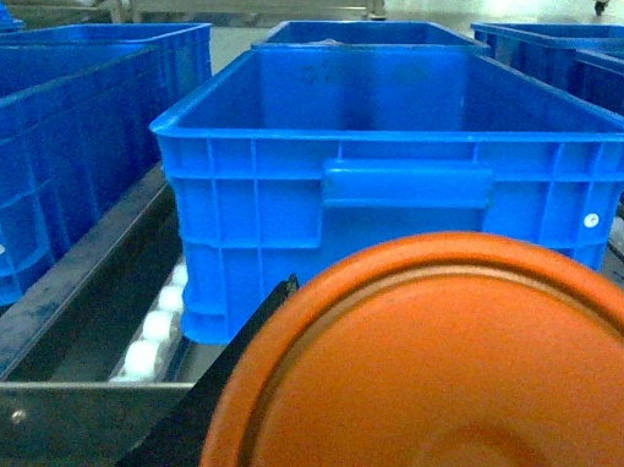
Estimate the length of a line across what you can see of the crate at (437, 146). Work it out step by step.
True span ≈ 31.6 cm
Edges: (175, 199), (608, 112)
Apparent span = √((608 − 175)² + (199 − 112)²) = 442 px
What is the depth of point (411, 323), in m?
0.084
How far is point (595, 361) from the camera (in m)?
0.080
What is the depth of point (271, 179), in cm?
30.5
